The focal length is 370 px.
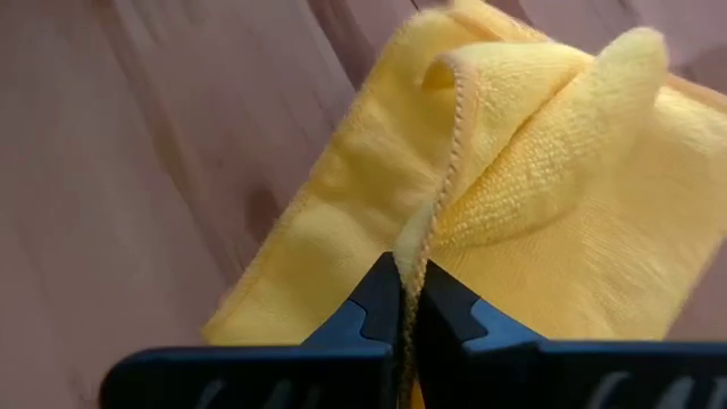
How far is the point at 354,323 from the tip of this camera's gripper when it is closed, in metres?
0.046

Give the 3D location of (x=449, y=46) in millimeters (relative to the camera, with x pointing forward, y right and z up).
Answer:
(152, 34, 67)

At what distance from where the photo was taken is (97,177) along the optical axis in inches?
7.00

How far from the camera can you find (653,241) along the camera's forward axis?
142 mm

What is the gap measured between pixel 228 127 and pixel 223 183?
27 millimetres

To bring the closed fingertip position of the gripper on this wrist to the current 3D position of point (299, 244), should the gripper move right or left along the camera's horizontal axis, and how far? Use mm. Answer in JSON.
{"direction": "left", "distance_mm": 40}

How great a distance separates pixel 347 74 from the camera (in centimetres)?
17.4

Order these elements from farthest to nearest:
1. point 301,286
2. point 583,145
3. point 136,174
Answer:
point 136,174
point 301,286
point 583,145

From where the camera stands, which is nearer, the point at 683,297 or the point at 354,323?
the point at 354,323

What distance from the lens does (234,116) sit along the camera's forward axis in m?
0.176

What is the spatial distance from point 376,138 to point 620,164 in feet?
0.315

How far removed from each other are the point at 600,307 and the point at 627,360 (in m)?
0.122

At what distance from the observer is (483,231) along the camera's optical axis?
0.124 metres

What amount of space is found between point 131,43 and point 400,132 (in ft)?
0.477

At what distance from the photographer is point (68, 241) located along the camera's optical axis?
17.6cm

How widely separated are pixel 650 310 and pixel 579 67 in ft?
0.314

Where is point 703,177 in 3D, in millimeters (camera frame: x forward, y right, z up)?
(142, 131, 11)

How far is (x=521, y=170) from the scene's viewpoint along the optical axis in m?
0.122

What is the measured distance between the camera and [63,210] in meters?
0.178

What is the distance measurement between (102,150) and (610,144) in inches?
8.78

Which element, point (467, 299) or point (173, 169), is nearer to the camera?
point (467, 299)

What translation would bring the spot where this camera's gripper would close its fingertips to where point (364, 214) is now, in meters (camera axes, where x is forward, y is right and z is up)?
(0.046, -0.012, 0.015)

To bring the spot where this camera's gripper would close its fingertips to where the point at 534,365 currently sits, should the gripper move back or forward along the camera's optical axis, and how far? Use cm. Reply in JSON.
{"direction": "back", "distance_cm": 7.2}

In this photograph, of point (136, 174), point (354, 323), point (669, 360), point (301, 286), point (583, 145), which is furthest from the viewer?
point (136, 174)

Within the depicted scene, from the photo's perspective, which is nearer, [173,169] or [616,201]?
[616,201]

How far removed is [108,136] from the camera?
17.9 cm

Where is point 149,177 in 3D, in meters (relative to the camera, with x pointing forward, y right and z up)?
(0.176, -0.106, 0.014)
